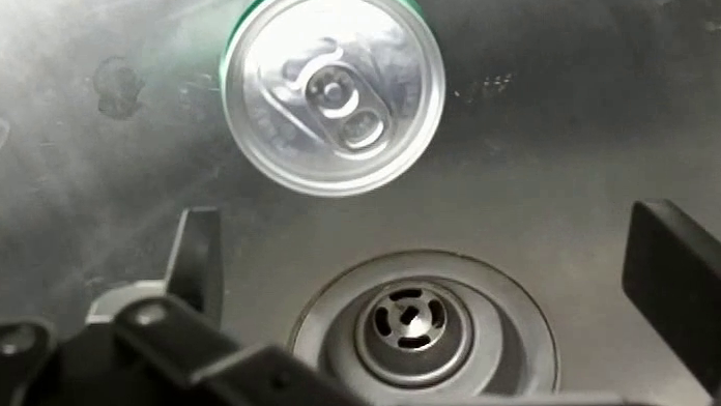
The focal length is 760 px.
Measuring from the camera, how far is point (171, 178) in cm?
29.5

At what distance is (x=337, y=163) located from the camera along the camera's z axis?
0.276m

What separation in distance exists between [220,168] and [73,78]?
66mm

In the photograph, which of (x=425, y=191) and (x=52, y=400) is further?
(x=425, y=191)

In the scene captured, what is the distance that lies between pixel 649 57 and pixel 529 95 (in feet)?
0.145

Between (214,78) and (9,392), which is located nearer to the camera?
(9,392)

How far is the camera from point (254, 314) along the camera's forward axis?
0.321m

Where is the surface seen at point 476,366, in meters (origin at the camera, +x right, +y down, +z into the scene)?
(0.049, 0.070, 0.340)

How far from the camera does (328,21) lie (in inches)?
10.15

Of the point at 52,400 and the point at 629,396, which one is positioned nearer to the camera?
the point at 52,400

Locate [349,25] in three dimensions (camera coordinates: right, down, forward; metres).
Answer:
(-0.004, -0.061, 0.258)

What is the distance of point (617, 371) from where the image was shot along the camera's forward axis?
0.338 meters

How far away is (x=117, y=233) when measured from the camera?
0.992ft

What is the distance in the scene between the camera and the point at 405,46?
0.862 ft

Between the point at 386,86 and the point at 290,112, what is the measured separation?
3.5 centimetres

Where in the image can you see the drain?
(414,316)

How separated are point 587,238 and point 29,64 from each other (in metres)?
0.229

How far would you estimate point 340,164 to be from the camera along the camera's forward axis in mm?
276
